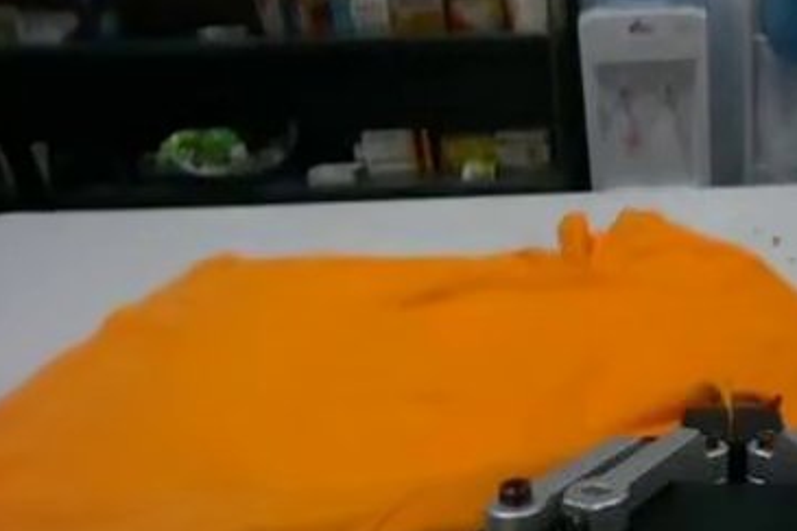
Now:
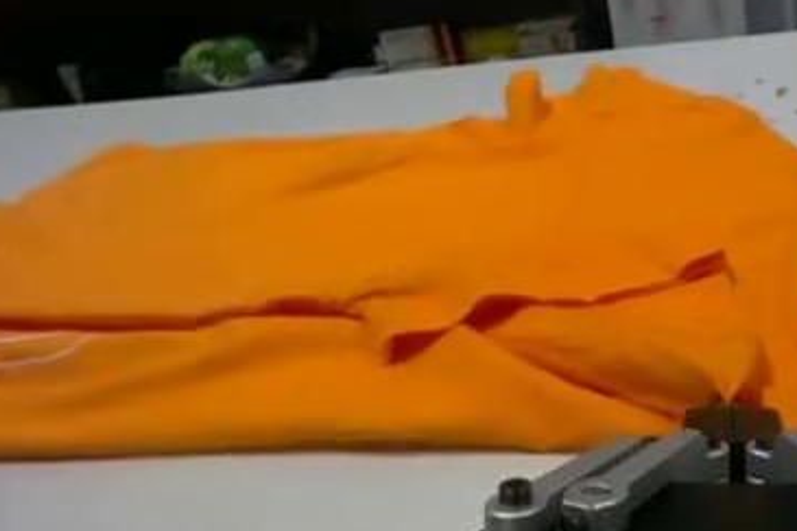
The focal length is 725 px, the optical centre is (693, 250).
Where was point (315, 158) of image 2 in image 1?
[399, 278]
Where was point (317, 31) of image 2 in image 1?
[297, 127]
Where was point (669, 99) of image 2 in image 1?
[689, 243]
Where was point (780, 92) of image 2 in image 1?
[775, 241]
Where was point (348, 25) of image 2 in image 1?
[331, 124]
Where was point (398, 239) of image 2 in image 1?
[496, 353]
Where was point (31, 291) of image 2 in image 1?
[194, 385]
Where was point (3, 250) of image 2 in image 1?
[147, 347]
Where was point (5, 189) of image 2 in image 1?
[115, 290]
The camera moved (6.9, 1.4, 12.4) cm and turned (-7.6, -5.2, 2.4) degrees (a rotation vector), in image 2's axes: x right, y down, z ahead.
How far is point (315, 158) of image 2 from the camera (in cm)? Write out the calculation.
In image 1: (399, 278)
Lens distortion: small
Without the rotation = (399, 278) rotated by (7.6, 5.2, -2.4) degrees = (472, 193)
Disparity in x = 472 - 315 = 157 px
Pixels from centre = 472 - 693 = -221 px
Depth = (focal length * move right - pixels from centre * move ahead) / disparity = (725 * 6.9 - (-221) * 12.4) / 157 = (5002.5 - (-2740.4)) / 157 = 7742.9 / 157 = 49.3 cm
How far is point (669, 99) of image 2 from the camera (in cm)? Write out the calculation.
In image 1: (689, 243)
Lens distortion: small
Without the rotation = (689, 243) rotated by (7.6, 5.2, -2.4) degrees = (753, 145)
Disparity in x = 753 - 669 = 84 px
Pixels from centre = 753 - 693 = 60 px
Depth = (focal length * move right - pixels from centre * move ahead) / disparity = (725 * 6.9 - 60 * 12.4) / 84 = (5002.5 - 744) / 84 = 4258.5 / 84 = 50.7 cm
